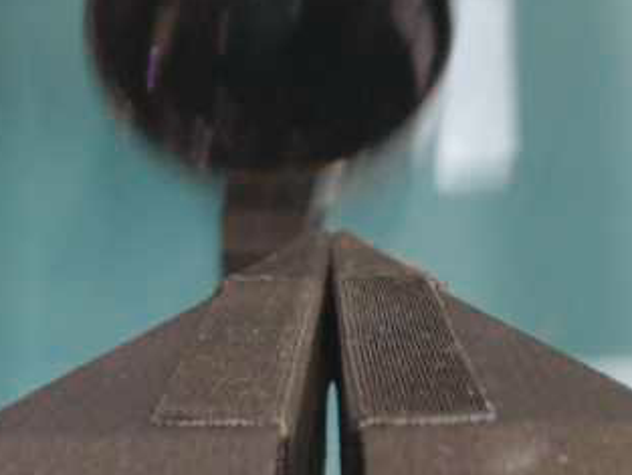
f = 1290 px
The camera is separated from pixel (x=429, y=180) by 32.6 cm.
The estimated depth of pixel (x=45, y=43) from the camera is 34.0 cm.
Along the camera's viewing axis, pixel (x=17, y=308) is 33.5 cm out.
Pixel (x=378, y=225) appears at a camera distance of 32.7 cm.
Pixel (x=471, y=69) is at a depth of 32.8 cm.
